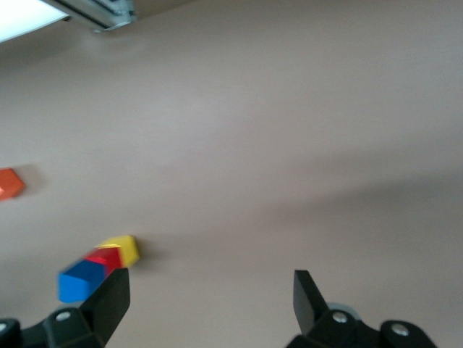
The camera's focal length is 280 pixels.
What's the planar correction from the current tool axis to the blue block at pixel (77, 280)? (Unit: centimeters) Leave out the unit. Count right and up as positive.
[-23.0, -13.6]

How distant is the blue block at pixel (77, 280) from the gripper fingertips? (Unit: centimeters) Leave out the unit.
37.2

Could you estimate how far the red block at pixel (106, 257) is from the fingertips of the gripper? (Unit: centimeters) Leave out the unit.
39.1

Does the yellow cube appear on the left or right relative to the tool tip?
left

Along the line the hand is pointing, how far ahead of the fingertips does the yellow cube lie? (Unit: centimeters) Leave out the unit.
36.6

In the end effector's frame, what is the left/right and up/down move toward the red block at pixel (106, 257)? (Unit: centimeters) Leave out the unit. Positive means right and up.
[-20.6, -11.9]

